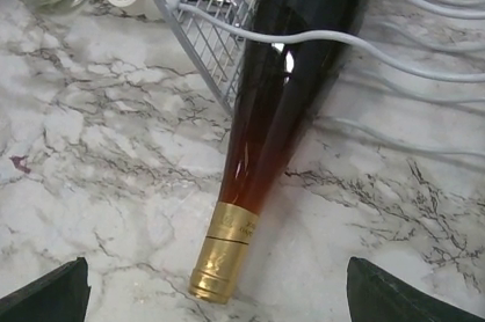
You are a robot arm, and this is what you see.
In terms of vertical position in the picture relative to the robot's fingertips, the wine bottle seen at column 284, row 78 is further up.
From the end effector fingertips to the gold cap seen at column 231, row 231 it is 139mm.
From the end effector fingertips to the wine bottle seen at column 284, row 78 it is 176mm.
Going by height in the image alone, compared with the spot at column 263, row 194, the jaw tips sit lower.
